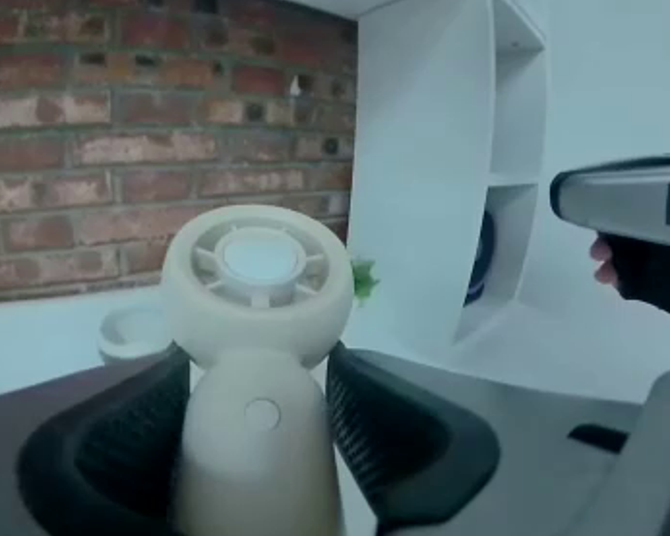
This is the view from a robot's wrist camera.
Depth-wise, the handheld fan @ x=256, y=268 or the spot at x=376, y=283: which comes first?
The handheld fan @ x=256, y=268
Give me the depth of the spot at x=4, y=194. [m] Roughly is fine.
Around 0.25 meters
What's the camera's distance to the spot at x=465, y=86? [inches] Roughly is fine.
Around 13 inches
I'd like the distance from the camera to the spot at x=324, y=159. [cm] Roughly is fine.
Around 59 centimeters
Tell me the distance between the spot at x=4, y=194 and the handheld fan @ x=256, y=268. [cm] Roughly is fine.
Around 47 centimeters
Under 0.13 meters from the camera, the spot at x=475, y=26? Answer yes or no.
No
